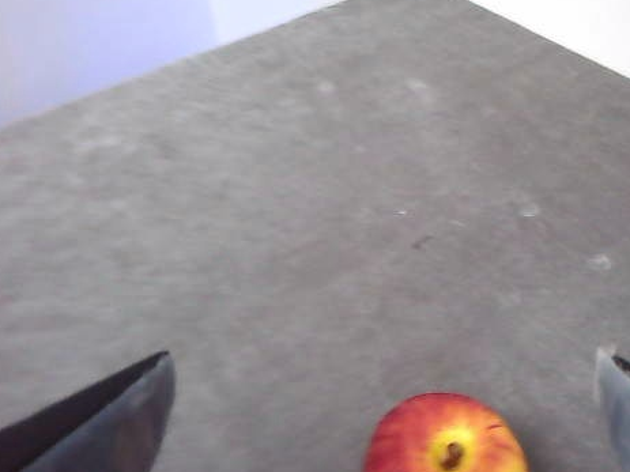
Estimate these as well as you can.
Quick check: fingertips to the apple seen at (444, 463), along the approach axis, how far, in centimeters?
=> 8.8 cm
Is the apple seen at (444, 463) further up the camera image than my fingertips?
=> no
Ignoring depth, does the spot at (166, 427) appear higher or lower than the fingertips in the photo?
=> lower
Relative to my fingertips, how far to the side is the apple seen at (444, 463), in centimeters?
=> 2.1 cm right
